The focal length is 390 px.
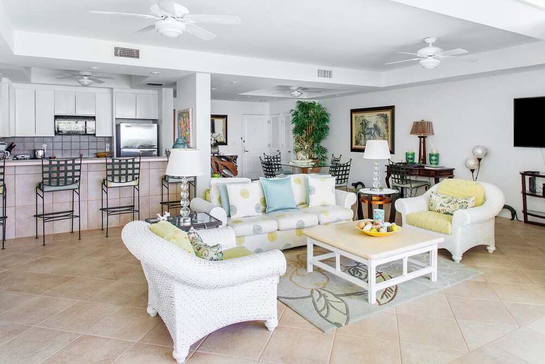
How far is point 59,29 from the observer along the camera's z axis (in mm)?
4531

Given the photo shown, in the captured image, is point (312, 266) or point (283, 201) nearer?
point (312, 266)

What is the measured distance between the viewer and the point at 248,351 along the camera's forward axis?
2.45 metres

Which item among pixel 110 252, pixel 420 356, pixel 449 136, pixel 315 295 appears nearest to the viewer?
pixel 420 356

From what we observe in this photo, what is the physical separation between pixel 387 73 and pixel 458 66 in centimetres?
147

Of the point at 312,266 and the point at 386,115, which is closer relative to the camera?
the point at 312,266

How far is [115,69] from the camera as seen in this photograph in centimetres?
550

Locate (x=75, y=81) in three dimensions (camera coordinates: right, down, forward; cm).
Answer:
(-380, -194, 743)

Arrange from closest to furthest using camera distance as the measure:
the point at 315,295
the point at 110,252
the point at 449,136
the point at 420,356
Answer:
the point at 420,356 < the point at 315,295 < the point at 110,252 < the point at 449,136

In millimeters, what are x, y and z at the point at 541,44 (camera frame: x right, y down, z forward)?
(3646, -1862, 5223)

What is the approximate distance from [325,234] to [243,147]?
25.6 ft

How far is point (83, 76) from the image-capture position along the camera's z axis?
255 inches

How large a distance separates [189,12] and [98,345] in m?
3.00

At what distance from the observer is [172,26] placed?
348 cm

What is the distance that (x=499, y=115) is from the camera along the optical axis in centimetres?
632

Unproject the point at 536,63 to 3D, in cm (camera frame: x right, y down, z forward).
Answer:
(364, -164, 531)

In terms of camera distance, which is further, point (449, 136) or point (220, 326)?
point (449, 136)

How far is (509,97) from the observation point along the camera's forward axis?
6180 mm

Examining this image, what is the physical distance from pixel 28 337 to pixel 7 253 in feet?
7.66

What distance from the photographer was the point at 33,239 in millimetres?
5047

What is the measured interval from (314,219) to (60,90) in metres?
6.11

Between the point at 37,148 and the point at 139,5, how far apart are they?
5409 mm

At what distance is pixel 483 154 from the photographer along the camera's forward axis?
6.47 m
